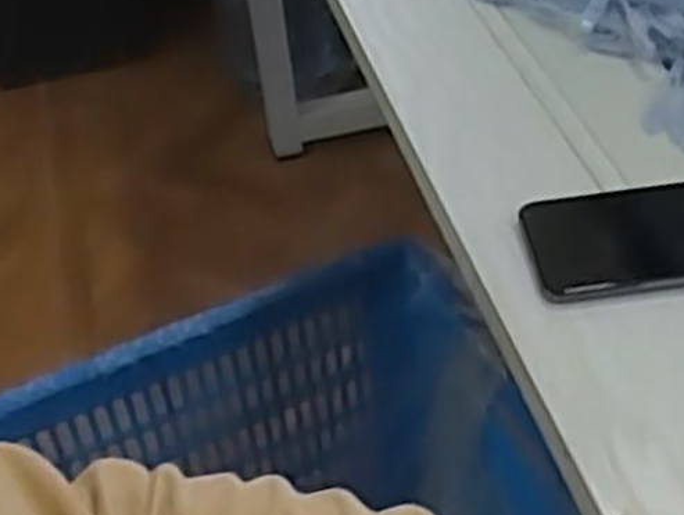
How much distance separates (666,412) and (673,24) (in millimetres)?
312

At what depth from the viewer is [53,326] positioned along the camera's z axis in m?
1.685

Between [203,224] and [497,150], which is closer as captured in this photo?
[497,150]

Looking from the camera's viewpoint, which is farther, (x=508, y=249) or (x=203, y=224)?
(x=203, y=224)

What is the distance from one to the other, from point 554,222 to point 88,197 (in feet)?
4.106

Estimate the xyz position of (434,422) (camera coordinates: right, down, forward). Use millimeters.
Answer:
(86, 153, 991)

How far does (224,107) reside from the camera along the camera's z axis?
179.5 centimetres

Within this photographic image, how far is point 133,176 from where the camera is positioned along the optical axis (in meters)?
1.728

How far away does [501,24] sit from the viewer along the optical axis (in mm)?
751

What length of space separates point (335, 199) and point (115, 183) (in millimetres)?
356

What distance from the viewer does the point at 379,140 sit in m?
1.714

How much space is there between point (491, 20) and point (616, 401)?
346 millimetres

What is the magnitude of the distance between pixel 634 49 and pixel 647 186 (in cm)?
14.0

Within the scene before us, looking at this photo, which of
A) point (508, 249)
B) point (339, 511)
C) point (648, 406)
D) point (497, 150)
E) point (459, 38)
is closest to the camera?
point (339, 511)

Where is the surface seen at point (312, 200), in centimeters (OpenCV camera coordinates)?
(-4.6, -9.0, 168.1)

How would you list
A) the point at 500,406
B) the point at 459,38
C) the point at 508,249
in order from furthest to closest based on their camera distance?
the point at 500,406
the point at 459,38
the point at 508,249

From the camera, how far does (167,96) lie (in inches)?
71.76

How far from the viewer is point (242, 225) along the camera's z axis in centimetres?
168.0

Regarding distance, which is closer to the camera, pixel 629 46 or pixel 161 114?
pixel 629 46

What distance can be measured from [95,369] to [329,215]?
2.356 feet

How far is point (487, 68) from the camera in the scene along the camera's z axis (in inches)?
28.18

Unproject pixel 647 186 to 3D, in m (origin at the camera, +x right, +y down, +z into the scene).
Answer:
(0.177, -0.041, 0.609)

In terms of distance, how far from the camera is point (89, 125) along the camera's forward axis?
1.794 m
